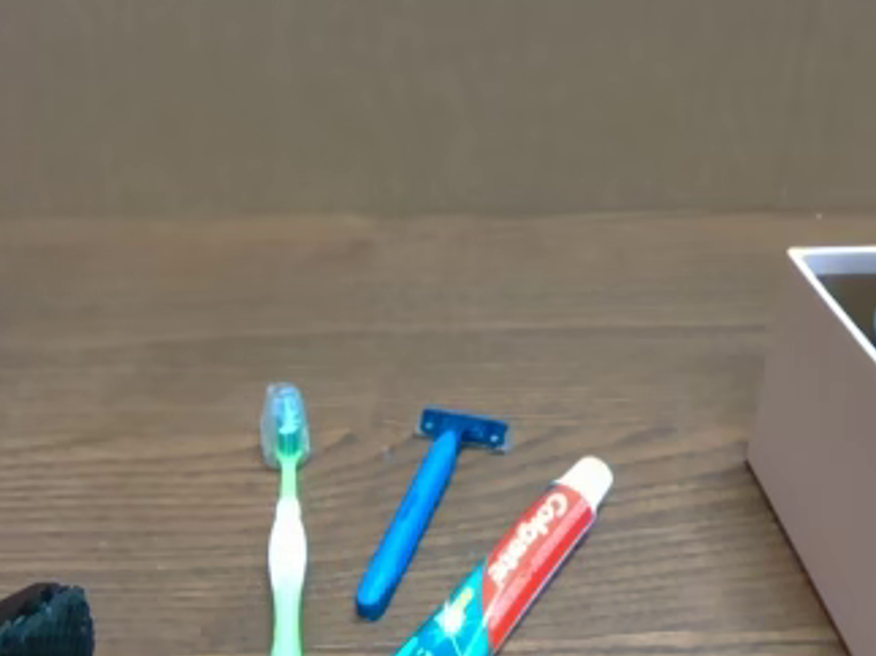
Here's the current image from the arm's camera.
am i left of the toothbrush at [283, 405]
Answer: No.
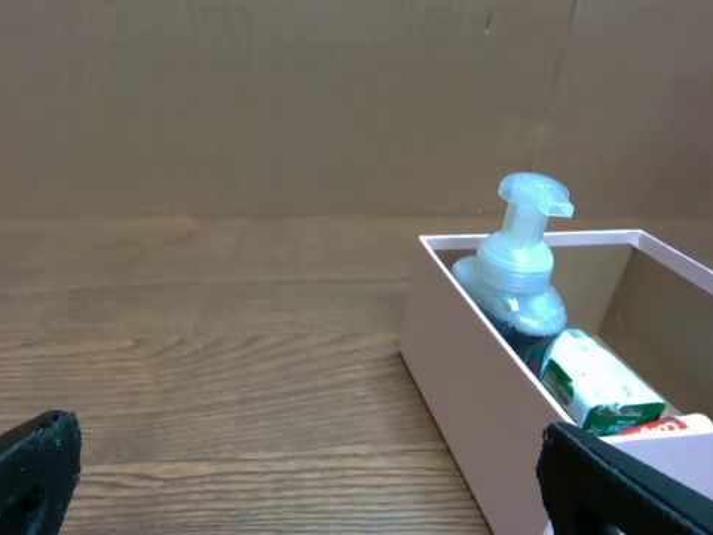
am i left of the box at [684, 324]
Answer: Yes.
